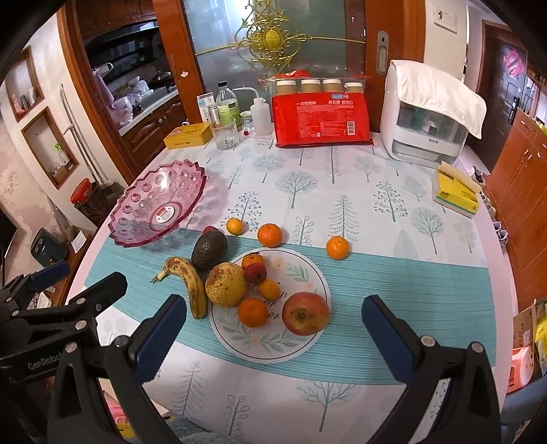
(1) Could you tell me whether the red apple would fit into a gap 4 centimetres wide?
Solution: No.
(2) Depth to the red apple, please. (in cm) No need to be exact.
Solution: 27 centimetres.
